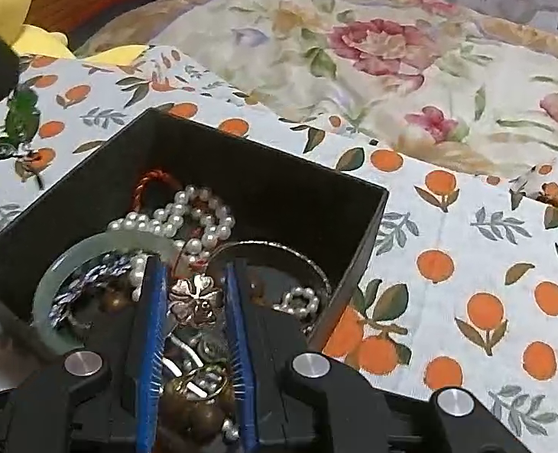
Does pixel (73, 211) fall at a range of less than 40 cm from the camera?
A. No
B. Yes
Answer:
B.
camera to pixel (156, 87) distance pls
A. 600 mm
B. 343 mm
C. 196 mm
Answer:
B.
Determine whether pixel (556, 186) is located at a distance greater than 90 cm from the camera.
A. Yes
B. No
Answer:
B.
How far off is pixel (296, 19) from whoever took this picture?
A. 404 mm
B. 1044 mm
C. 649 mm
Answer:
B.
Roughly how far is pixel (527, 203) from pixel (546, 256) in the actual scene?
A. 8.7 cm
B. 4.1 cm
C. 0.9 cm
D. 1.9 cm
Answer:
B.
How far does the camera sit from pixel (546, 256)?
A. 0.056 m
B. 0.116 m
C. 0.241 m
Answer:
C.
